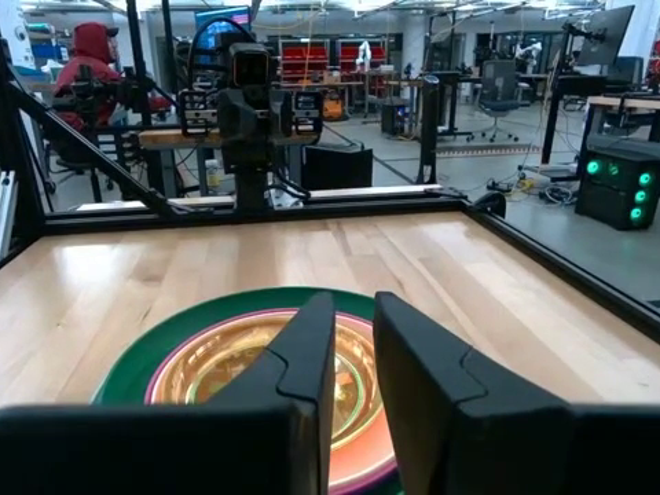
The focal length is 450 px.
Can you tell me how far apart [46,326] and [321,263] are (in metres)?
0.319

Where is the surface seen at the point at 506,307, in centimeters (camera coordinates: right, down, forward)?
(18.3, 6.2, 47.6)

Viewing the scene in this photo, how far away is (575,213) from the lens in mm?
3644

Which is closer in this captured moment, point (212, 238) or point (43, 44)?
point (212, 238)

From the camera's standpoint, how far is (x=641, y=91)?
3595 mm

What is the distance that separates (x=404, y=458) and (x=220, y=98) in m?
0.540

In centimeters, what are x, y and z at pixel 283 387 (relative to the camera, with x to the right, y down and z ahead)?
(-0.7, 2.0, 6.3)

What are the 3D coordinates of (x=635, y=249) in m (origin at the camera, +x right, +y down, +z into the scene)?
(1.969, 0.014, 2.975)

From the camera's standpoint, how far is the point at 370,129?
5295mm

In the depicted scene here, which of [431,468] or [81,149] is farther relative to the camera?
[81,149]

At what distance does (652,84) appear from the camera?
3.586 metres

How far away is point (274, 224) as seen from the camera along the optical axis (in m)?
0.731

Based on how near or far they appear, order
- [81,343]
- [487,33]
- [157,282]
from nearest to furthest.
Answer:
[81,343]
[157,282]
[487,33]

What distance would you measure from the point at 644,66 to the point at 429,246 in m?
4.146

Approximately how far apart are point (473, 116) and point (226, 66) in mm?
5120

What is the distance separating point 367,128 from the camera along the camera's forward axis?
17.392 ft

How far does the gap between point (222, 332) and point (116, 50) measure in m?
2.409

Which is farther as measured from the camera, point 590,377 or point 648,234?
point 648,234

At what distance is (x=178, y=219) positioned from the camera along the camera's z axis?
72.4 cm

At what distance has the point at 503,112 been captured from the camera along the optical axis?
5028 millimetres

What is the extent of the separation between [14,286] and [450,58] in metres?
4.999

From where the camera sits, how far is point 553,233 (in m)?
3.257

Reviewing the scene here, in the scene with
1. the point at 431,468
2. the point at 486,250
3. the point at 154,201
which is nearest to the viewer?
the point at 431,468
